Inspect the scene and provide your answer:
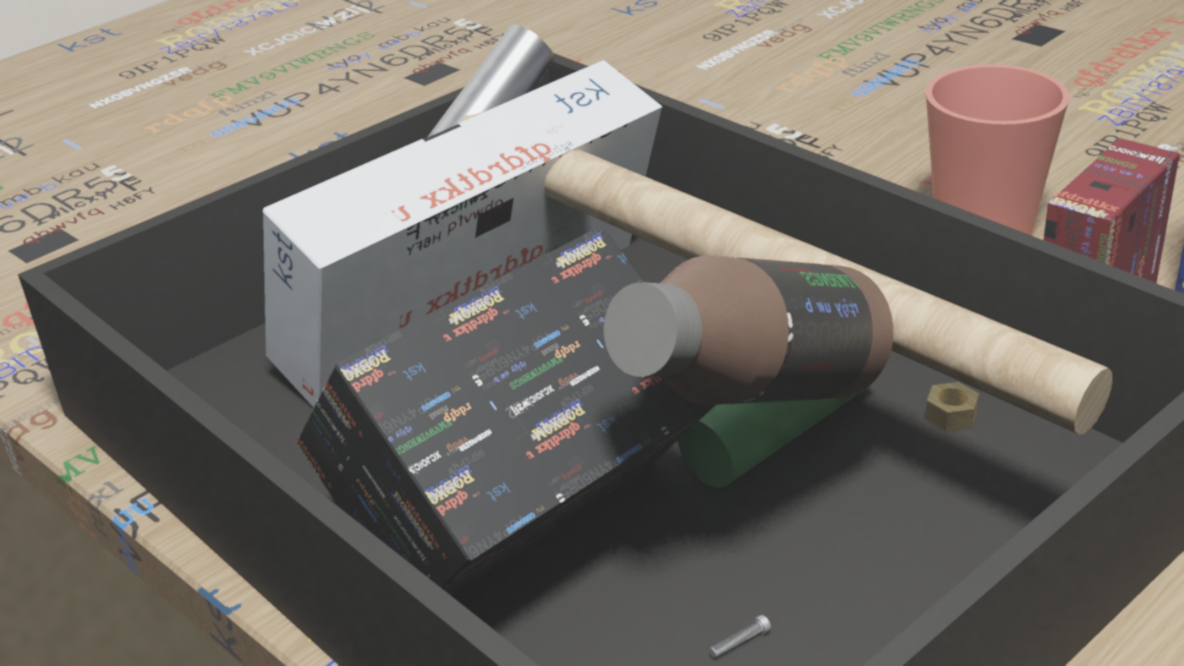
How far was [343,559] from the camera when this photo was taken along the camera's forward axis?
47.1cm

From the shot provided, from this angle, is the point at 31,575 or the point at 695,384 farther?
the point at 31,575

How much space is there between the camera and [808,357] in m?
0.50

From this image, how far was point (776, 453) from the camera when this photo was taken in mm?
599

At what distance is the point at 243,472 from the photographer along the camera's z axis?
1.668 feet

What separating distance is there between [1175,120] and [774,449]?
0.39 m

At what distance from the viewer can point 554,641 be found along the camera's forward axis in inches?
20.44

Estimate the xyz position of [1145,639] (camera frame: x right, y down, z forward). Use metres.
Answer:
(0.192, 0.106, 0.507)

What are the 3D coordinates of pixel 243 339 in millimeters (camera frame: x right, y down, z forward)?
(-166, 3, 695)

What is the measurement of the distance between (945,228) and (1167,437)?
0.516 ft

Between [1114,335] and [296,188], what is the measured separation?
0.37 m

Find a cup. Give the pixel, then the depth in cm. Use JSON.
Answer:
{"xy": [994, 151], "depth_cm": 68.0}

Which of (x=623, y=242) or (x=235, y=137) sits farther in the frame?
(x=235, y=137)

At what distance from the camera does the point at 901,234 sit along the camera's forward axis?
0.63 meters

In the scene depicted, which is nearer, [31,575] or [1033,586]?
[1033,586]

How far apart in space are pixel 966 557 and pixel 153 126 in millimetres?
590

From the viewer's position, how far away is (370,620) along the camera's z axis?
0.48 meters

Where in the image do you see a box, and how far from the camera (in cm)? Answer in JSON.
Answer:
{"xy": [492, 417], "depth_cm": 50.1}

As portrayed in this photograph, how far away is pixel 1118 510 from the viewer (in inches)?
18.77
